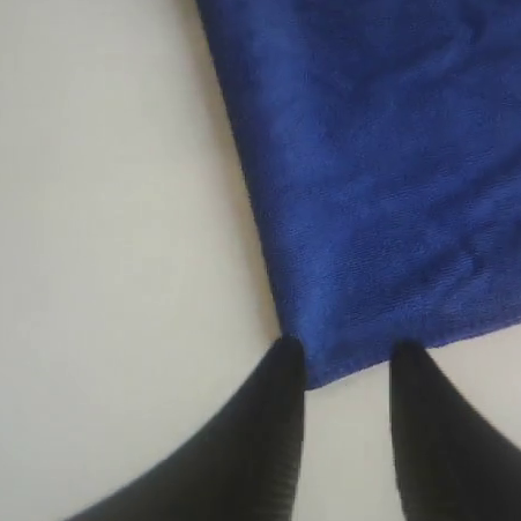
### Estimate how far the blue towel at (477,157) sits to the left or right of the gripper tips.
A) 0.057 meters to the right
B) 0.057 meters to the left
A

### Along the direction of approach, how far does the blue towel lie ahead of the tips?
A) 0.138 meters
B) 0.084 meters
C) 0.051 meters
A

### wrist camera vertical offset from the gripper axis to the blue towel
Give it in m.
0.019 meters up

